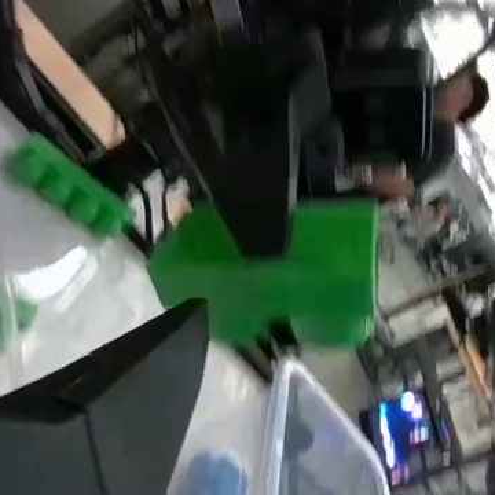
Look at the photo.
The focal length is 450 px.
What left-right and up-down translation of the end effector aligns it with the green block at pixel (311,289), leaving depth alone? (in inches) 0.3 inches left / 0.1 inches up.
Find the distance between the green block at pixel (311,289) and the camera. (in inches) ~4.8 inches.
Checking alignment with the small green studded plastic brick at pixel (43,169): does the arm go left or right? Left.
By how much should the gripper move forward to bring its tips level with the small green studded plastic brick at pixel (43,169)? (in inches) ~13.2 inches.
